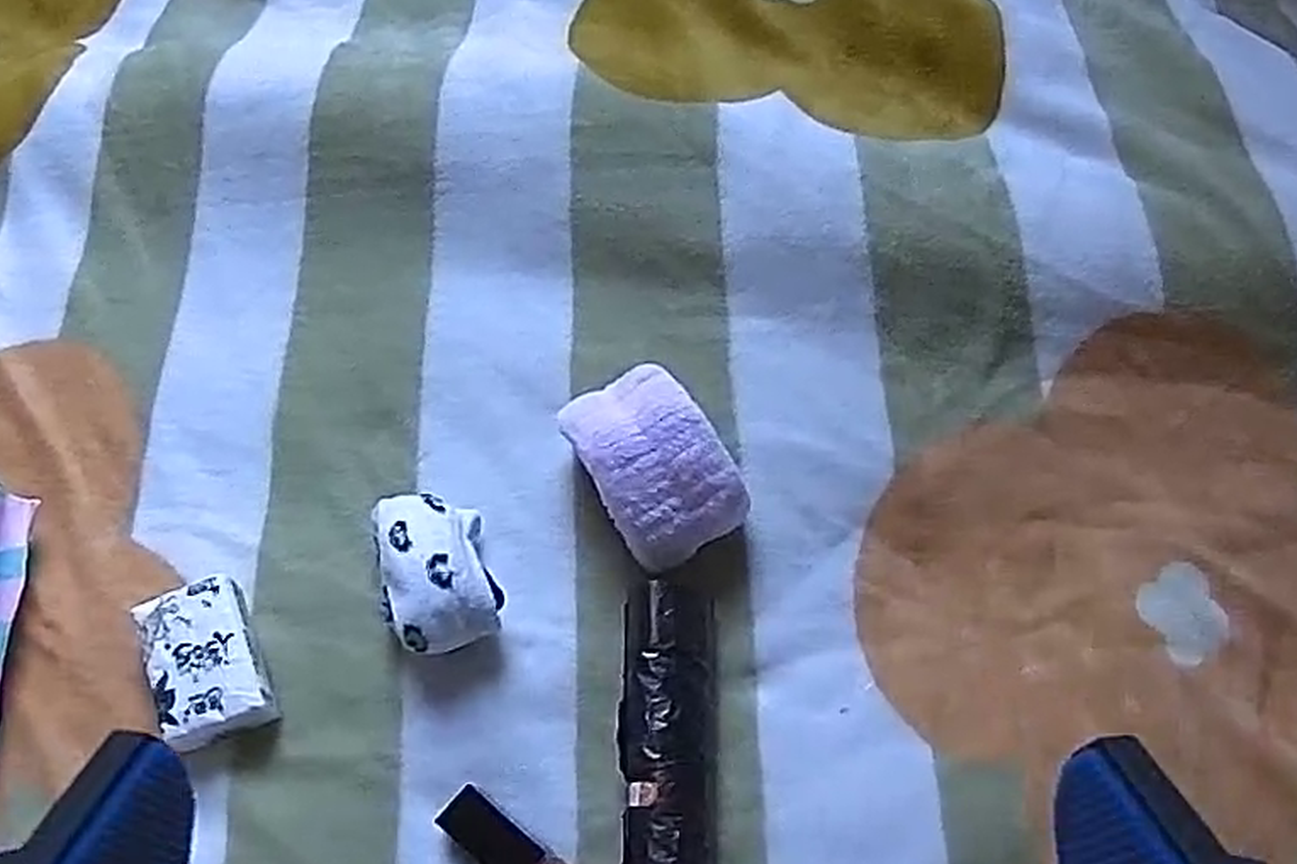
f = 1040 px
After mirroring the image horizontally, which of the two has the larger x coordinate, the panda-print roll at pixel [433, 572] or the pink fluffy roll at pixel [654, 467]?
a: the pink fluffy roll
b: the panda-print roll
b: the panda-print roll
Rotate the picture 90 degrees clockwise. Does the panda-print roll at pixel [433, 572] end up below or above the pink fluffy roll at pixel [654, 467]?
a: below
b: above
b: above
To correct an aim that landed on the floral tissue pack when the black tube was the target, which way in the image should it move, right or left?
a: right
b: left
a: right
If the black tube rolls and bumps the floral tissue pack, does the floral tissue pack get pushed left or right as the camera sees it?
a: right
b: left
b: left
